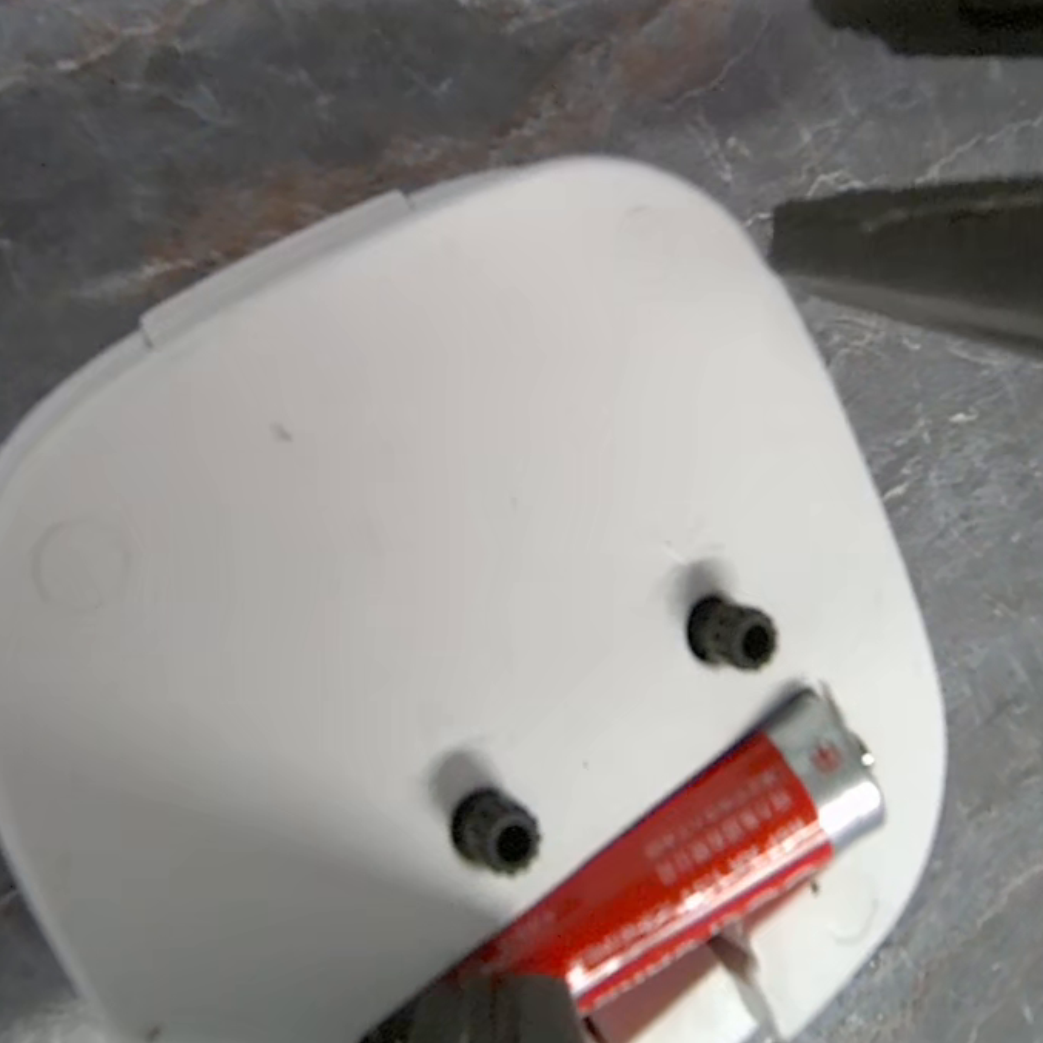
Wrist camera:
Hey, how wide's the red battery? (Unit: cm)
Answer: 1.2 cm or so.
Please report the distance between the lens and the red battery. (Unit: cm)
Answer: About 9.9 cm from the camera.
How long would the red battery be if I held it up to a ruler? (Unit: cm)
Answer: 3.6 cm.
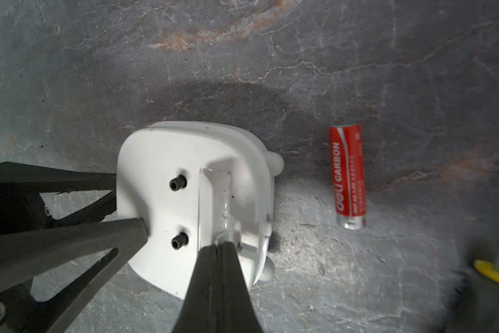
Please report the distance between the lens and the battery. (Unit: cm)
Answer: About 10.9 cm from the camera.
How long would the battery be if I held it up to a ruler? (Unit: cm)
Answer: 4.8 cm.
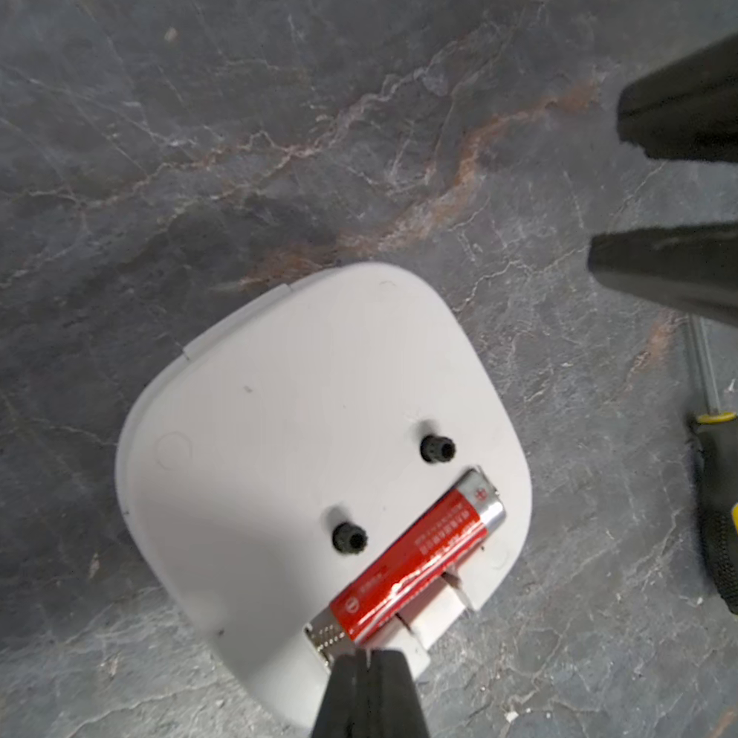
Please report the distance between the lens and the battery. (Unit: cm)
Answer: About 11.0 cm from the camera.
